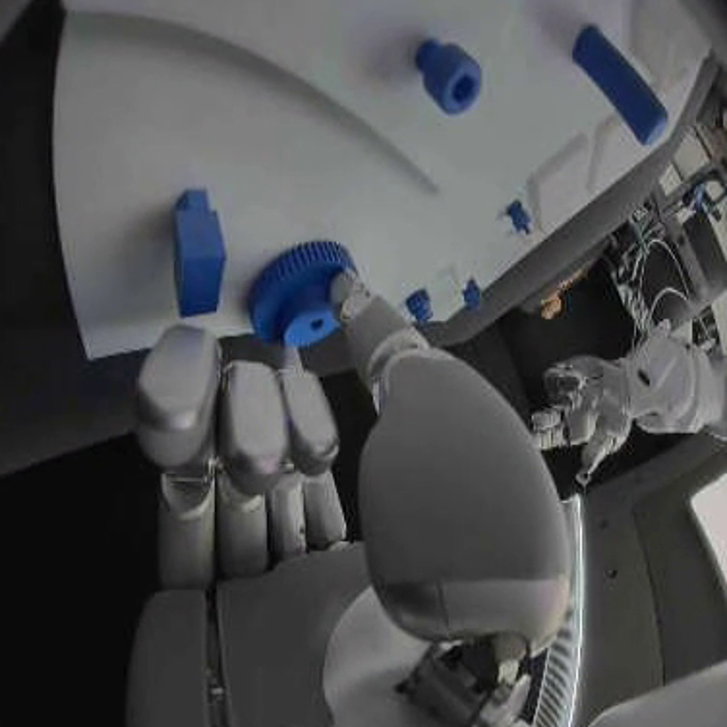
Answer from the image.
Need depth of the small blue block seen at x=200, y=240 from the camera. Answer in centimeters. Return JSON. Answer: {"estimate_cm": 5.6}
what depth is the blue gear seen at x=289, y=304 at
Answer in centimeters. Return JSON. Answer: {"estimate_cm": 11.6}
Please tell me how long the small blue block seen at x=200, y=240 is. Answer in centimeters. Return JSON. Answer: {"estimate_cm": 3.1}
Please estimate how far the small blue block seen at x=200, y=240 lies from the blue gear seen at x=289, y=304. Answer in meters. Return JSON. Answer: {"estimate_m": 0.061}
